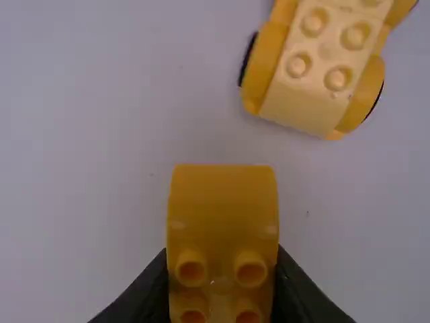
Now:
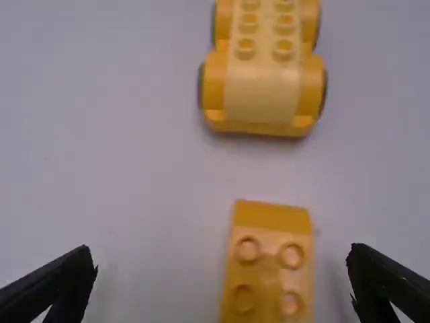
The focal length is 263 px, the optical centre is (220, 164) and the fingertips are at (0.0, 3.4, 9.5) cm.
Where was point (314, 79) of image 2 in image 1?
[365, 96]
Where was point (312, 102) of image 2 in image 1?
[354, 120]
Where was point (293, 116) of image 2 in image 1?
[331, 130]
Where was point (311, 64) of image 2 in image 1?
[370, 76]
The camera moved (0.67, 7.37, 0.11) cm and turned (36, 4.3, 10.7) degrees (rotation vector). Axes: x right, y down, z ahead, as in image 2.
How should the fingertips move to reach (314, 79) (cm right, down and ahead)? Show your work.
Match in image 1: (365, 96)
Lens distortion: small
Without the rotation = (365, 96) rotated by (-36, -4.3, -10.7) degrees = (342, 242)
Shift in y = 242 - 79 = 163 px
Pixels from centre = 242 - 164 = 78 px
Depth = (focal length * move down - pixels from centre * move ahead) / shift = (263 * 7.37 - 78 * 0.11) / 163 = (1938.31 - 8.58) / 163 = 1929.73 / 163 = 11.8 cm
Right of the camera = (x - centre x) * depth / focal length = (314 - 220) * 11.8 / 263 = 4.2 cm
Down from the camera = (y - centre y) * depth / focal length = (79 - 164) * 11.8 / 263 = -3.8 cm
From the fingertips = (right, down, depth) - fingertips = (4.2, -3.8, 11.8) - (0.0, 3.4, 9.5) = (4.2, -7.2, 2.3) cm
If I closed now, would that point be between the fingertips? no
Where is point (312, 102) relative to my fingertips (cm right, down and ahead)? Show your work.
Match in image 1: (354, 120)
Lens distortion: small
Without the rotation = (354, 120) rotated by (-36, -4.3, -10.7) degrees = (343, 268)
Shift in y = 268 - 102 = 166 px
Pixels from centre = 268 - 164 = 104 px
Depth = (focal length * move down - pixels from centre * move ahead) / shift = (263 * 7.37 - 104 * 0.11) / 166 = (1938.31 - 11.44) / 166 = 1926.87 / 166 = 11.6 cm
Right of the camera = (x - centre x) * depth / focal length = (312 - 220) * 11.6 / 263 = 4.1 cm
Down from the camera = (y - centre y) * depth / focal length = (102 - 164) * 11.6 / 263 = -2.7 cm
From the fingertips = (right, down, depth) - fingertips = (4.1, -2.7, 11.6) - (0.0, 3.4, 9.5) = (4.1, -6.1, 2.1) cm
If I closed now, would that point be between the fingertips? no
